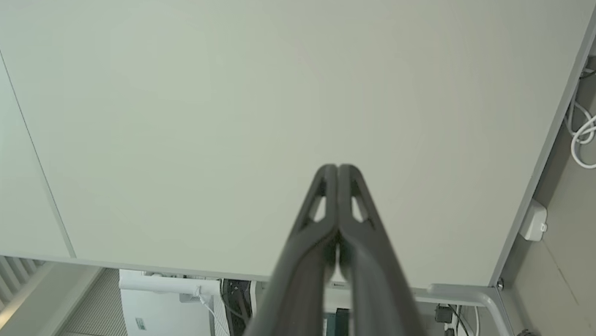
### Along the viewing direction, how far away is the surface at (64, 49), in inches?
29.5 in

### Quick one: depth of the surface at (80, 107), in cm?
81.8 cm

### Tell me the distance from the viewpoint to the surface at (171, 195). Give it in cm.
92.1 cm

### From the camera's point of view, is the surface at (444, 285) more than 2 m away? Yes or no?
no

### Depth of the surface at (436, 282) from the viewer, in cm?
98.1 cm

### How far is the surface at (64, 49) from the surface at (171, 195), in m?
0.381 m

